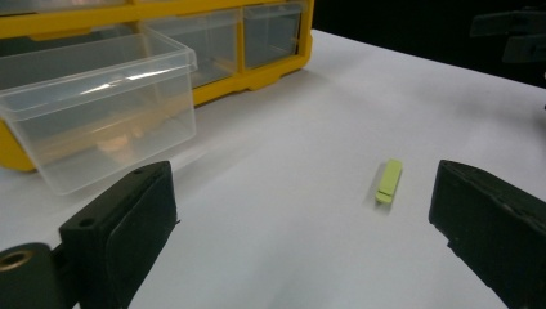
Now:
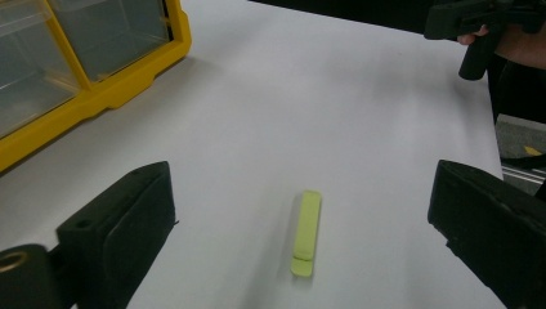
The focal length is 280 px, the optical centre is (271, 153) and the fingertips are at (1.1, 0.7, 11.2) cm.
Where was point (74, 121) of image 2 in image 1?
[227, 91]
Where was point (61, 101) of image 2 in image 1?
[223, 76]
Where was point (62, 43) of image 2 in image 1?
[238, 39]
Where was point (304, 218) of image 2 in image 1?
[388, 172]
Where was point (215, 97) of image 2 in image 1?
[323, 96]
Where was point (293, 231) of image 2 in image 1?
[378, 180]
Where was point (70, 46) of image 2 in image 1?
[243, 43]
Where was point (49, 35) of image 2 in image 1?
[234, 33]
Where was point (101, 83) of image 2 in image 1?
[249, 70]
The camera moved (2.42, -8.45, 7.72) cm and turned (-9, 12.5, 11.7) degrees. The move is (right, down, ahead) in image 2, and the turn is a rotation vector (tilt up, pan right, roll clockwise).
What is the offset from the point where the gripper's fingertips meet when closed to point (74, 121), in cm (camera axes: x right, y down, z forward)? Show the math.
In image 1: (227, 91)
Lens distortion: small
Corrected for the turn = (227, 91) rotated by (9, -12.5, -11.7) degrees = (139, 55)
Shift in y = 55 − 121 = -66 px
Pixels from centre = 55 − 153 = -98 px
Depth = (focal length × move down − pixels from centre × move ahead) ÷ shift = (280 × (-8.45) − (-98) × 7.72) ÷ (-66) = (-2366 − (-756.56)) ÷ (-66) = -1609.44 ÷ (-66) = 24.4 cm
Right of the camera ≈ -17.4 cm
Down from the camera ≈ -2.9 cm
Offset = (right, down, depth) − fingertips = (-17.4, -2.9, 24.4) − (1.1, 0.7, 11.2) = (-18.5, -3.6, 13.2) cm
Between the fingers? no
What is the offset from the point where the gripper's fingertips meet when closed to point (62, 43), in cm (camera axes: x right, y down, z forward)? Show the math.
In image 1: (238, 39)
Lens distortion: small
Corrected for the turn = (238, 39) rotated by (9, -12.5, -11.7) degrees = (137, -8)
Shift in x = 137 − 62 = 75 px
Pixels from centre = 137 − 271 = -134 px
Depth = (focal length × move right − pixels from centre × move ahead) ÷ shift = (280 × 2.42 − (-134) × 7.72) ÷ 75 = (677.6 − (-1034.48)) ÷ 75 = 1712.08 ÷ 75 = 22.8 cm
Right of the camera ≈ -17.3 cm
Down from the camera ≈ -9.2 cm
Offset = (right, down, depth) − fingertips = (-17.3, -9.2, 22.8) − (1.1, 0.7, 11.2) = (-18.4, -9.9, 11.6) cm
Between the fingers? no
